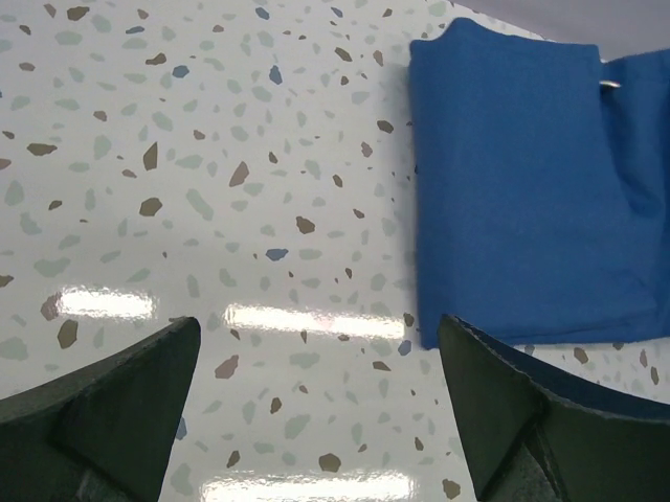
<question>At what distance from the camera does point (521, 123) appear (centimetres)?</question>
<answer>It's 39.3 cm away.</answer>
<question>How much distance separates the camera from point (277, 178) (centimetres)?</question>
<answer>Close to 37.7 cm.</answer>
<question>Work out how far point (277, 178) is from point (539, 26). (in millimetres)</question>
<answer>Just about 460 mm.</answer>
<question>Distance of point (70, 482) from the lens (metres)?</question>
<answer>I'd estimate 0.076 m.</answer>
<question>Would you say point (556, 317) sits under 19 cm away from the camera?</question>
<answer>no</answer>
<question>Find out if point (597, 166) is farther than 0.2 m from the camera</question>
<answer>yes</answer>
